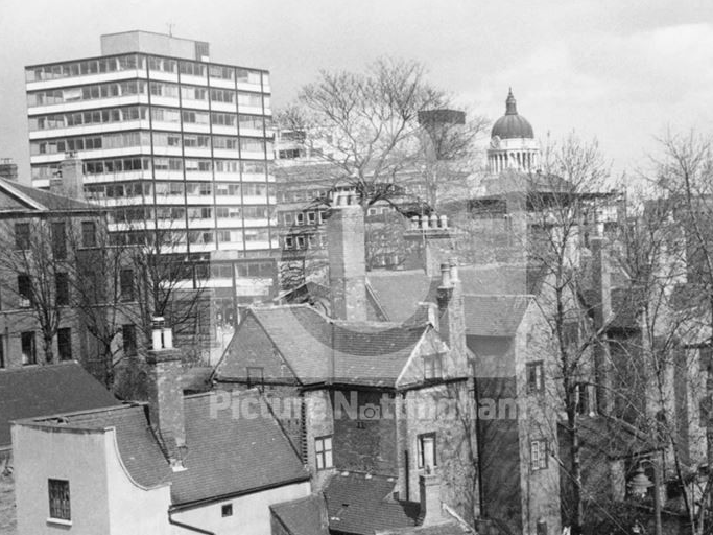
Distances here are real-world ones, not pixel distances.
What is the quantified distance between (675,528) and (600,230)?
41.3ft

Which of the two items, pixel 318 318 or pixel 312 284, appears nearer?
pixel 318 318

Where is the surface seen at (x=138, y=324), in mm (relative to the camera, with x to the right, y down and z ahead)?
(-11645, 3038, 57772)

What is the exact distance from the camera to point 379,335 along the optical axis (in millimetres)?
32763

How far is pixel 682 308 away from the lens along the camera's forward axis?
115 feet

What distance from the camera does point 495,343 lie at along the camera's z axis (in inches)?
1358

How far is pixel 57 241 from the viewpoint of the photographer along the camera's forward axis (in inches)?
2240

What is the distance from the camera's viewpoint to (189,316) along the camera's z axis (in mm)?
56774

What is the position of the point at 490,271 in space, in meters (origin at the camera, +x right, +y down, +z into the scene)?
(4.82, 0.13, 38.92)

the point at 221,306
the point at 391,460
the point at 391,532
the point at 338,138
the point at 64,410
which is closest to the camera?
the point at 391,532

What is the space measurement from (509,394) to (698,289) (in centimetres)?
668

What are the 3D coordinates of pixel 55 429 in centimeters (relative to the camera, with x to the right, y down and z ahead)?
(-759, 410, 2734)

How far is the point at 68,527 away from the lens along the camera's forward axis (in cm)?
2706

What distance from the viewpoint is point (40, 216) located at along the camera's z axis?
5699 cm

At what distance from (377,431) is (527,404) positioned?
5334 mm

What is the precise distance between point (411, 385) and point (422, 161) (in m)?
21.6

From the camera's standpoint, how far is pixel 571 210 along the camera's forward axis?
34.6m

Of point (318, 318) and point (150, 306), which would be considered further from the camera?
point (150, 306)

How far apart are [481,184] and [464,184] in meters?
1.96

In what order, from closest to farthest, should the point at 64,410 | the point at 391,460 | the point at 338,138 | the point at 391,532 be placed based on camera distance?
the point at 391,532 → the point at 391,460 → the point at 64,410 → the point at 338,138

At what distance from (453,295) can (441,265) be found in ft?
18.5

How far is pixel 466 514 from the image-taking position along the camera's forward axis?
110ft

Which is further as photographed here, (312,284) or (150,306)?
(150,306)
